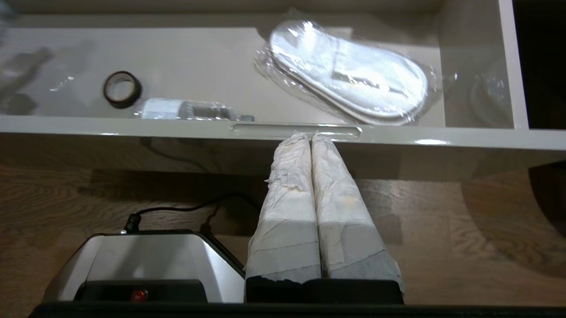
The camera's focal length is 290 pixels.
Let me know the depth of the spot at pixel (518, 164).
11.0 inches.
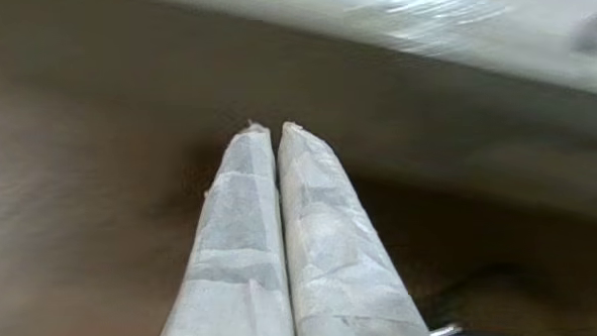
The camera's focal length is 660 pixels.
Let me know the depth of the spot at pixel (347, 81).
13.5 inches.
